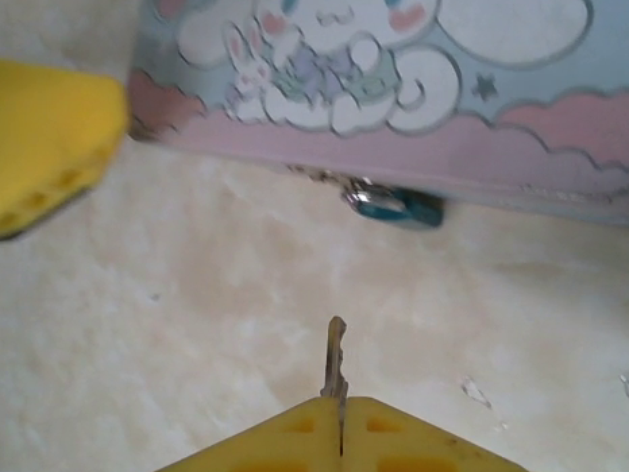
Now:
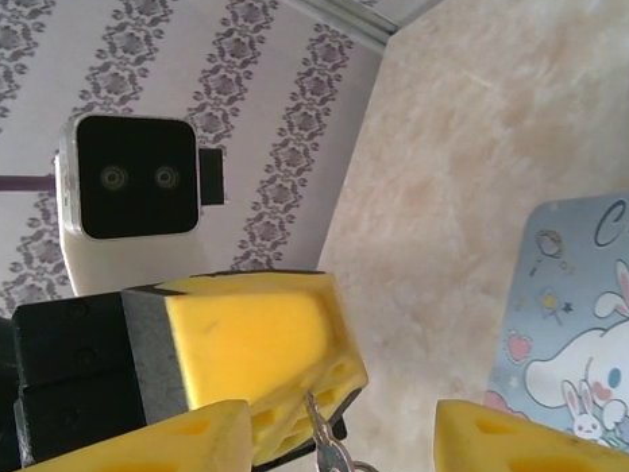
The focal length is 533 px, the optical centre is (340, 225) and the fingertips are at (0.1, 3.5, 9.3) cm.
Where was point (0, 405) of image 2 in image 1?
out of view
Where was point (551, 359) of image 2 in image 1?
[211, 3]
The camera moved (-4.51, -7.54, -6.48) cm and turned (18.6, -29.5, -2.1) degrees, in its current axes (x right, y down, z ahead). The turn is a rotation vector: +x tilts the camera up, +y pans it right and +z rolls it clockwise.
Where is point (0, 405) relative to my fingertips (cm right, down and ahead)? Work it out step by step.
Same point in image 1: out of view, so can't triangulate
Estimated depth ≈ 20.0 cm
Right of the camera = (x - centre x) · depth / focal length = (0 - 340) · 20.0 / 533 = -12.8 cm
Down from the camera = (y - centre y) · depth / focal length = (405 - 225) · 20.0 / 533 = 6.8 cm
From the fingertips = (right, down, depth) - fingertips = (-12.8, 6.8, 20.0) - (0.1, 3.5, 9.3) = (-12.9, 3.3, 10.7) cm
Between the fingers? no
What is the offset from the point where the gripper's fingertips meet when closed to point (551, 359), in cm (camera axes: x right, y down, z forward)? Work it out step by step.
Same point in image 1: (211, 3)
Lens distortion: small
Without the rotation = (211, 3) rotated by (-18.6, 29.5, 2.1) degrees = (498, 190)
Disparity in y = 190 - 359 = -169 px
Pixels from centre = 190 - 225 = -35 px
Depth = (focal length · move down - pixels from centre · move ahead) / disparity = (533 · (-7.54) - (-35) · (-6.48)) / (-169) = (-4018.82 - 226.8) / (-169) = -4245.62 / (-169) = 25.1 cm
Right of the camera = (x - centre x) · depth / focal length = (551 - 340) · 25.1 / 533 = 9.9 cm
Down from the camera = (y - centre y) · depth / focal length = (359 - 225) · 25.1 / 533 = 6.3 cm
From the fingertips = (right, down, depth) - fingertips = (9.9, 6.3, 25.1) - (0.1, 3.5, 9.3) = (9.8, 2.8, 15.8) cm
Between the fingers? no
